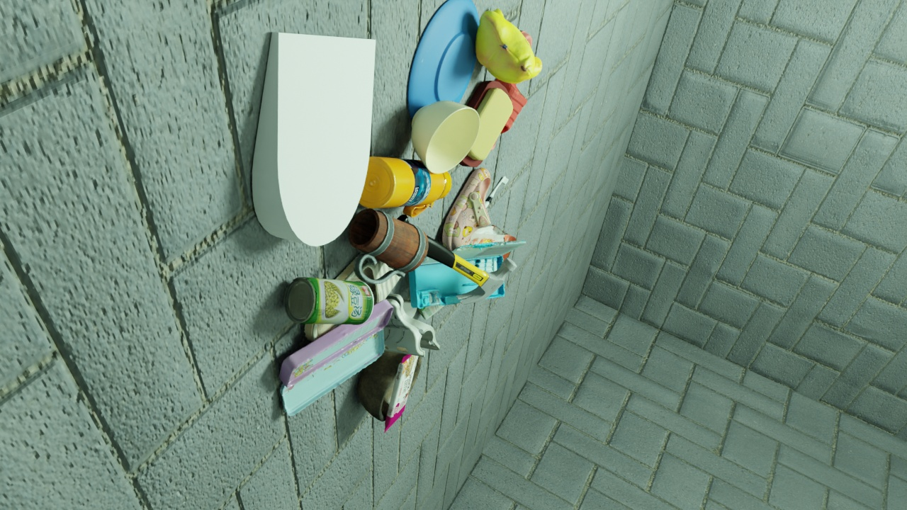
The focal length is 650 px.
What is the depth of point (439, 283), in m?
1.42
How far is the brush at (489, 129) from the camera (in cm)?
123.2
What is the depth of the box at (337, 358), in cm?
107.5
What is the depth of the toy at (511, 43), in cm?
112.4
